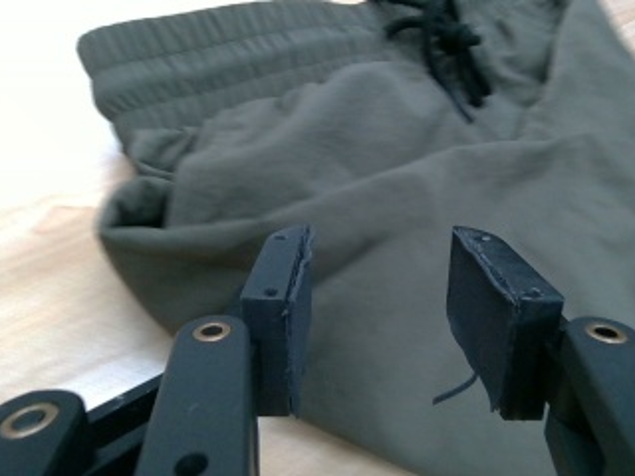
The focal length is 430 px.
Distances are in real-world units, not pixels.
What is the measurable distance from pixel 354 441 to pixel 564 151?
16.3cm

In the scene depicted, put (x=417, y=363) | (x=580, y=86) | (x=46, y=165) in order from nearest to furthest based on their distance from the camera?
(x=417, y=363) < (x=46, y=165) < (x=580, y=86)

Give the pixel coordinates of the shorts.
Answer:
(439, 167)

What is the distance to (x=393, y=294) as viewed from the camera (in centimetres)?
14.2

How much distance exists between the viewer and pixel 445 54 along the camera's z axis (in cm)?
26.0

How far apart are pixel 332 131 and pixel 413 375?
9.9cm

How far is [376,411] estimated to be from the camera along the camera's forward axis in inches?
4.96

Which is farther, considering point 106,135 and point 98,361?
point 106,135

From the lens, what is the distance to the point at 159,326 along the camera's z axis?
0.155 m

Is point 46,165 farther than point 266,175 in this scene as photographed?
Yes

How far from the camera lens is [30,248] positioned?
16.3 centimetres

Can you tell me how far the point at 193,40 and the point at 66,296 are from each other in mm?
106

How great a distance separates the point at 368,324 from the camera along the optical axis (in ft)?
0.438

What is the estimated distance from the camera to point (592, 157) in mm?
203

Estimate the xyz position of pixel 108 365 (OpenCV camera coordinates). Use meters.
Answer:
(-0.069, 0.042, 0.146)

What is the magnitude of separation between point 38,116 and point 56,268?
0.267ft

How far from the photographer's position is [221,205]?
0.476 feet

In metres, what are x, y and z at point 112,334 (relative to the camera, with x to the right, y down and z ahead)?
(-0.070, 0.033, 0.151)
